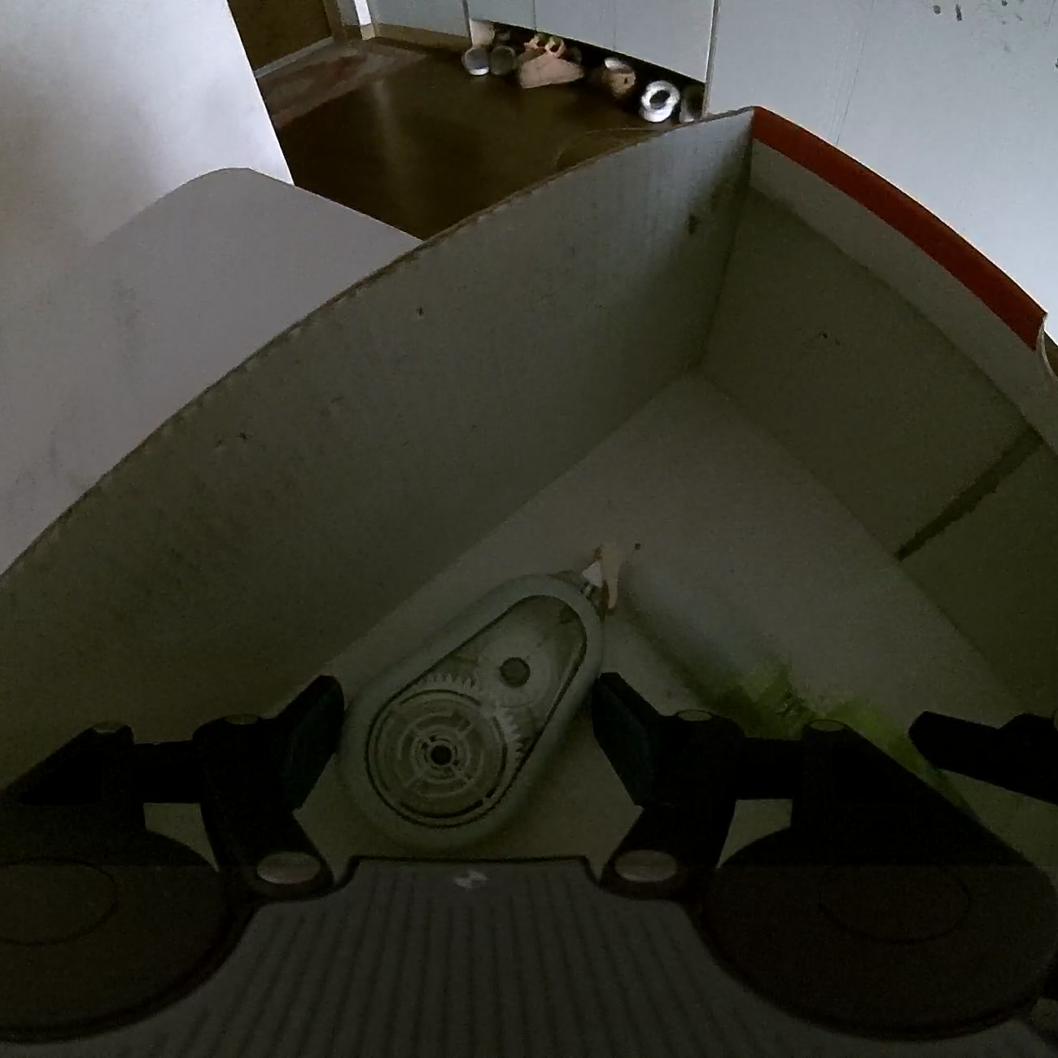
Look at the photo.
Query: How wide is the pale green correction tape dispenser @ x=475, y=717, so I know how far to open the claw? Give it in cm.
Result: ~4.5 cm.
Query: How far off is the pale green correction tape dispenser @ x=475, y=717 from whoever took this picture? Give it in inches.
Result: ~5.8 in.
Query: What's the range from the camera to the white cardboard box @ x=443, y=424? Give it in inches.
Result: ~5.3 in.
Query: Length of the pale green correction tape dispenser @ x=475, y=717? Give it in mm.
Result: ~79 mm.
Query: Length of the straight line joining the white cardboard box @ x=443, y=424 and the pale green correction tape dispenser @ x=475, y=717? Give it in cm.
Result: ~7.2 cm.
